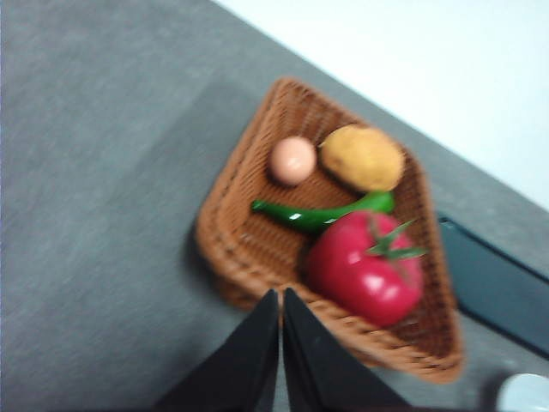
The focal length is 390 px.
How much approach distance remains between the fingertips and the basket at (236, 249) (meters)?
Counting only the direction the gripper points, the basket at (236, 249) is ahead of the jaw tips by 0.095 m.
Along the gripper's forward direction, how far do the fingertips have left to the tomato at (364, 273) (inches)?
Only counting the approach direction, the tomato at (364, 273) is forward of the fingertip plane by 4.4 in.
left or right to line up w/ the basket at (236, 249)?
In the photo, the basket at (236, 249) is found to the left of the gripper.
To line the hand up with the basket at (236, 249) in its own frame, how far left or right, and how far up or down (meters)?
The sideways and vertical offset from the gripper's axis to the basket at (236, 249) is 0.027 m left and 0.030 m down.
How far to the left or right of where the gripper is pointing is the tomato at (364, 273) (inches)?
The lateral move that lines the hand up with the tomato at (364, 273) is 2.1 in right.
